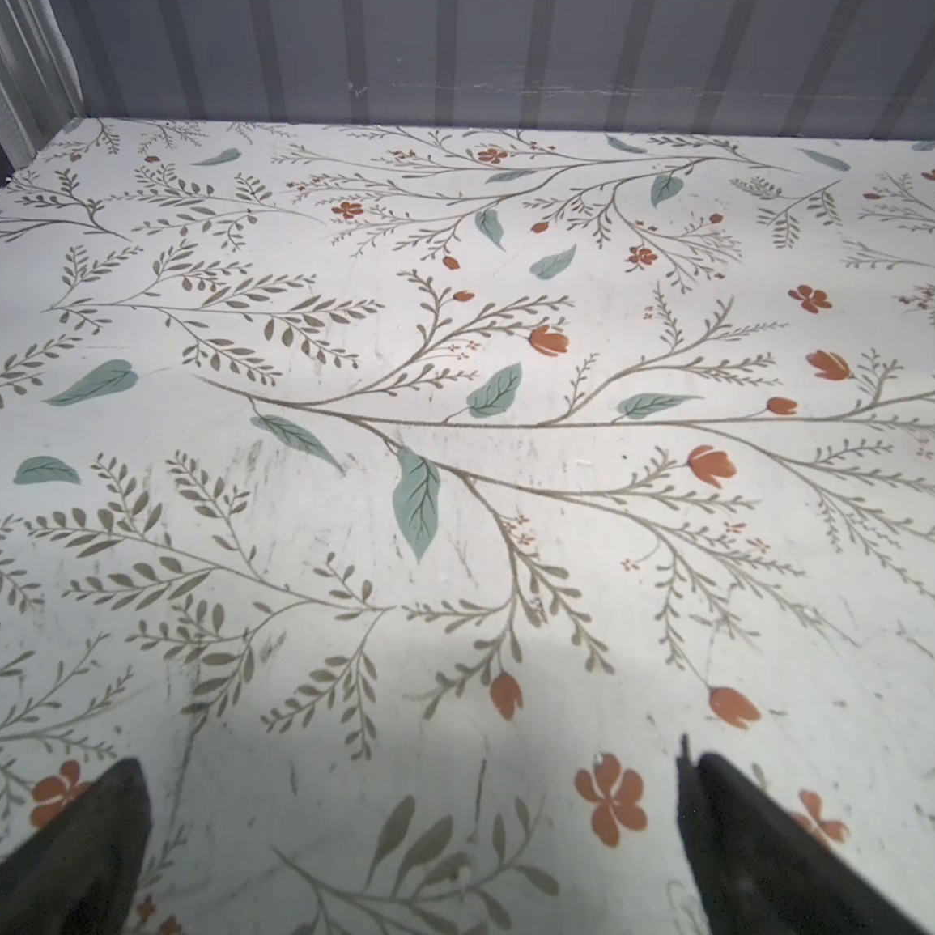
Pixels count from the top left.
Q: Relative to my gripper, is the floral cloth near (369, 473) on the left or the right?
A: The floral cloth near (369, 473)? left.
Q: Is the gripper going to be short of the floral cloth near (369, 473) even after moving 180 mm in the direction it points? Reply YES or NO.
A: NO.
